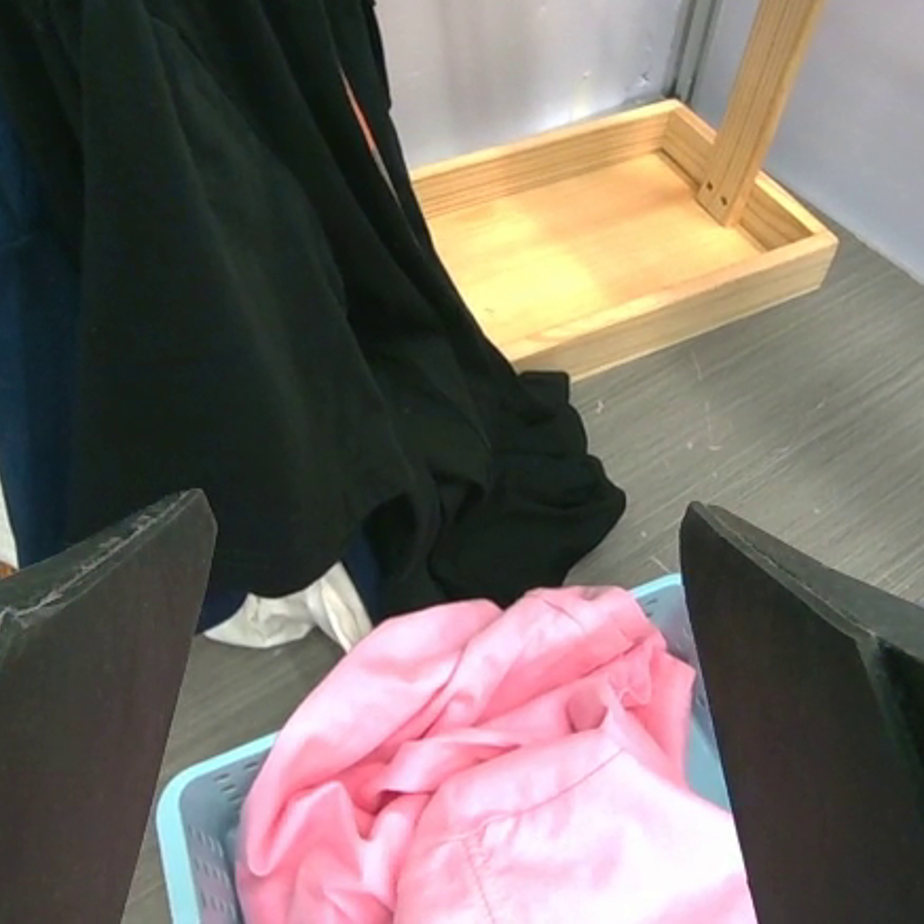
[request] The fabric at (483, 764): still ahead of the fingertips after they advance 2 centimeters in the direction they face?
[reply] yes
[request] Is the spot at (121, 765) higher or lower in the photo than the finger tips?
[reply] lower
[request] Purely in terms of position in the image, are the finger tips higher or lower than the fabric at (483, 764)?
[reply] higher
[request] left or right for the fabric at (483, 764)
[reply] right
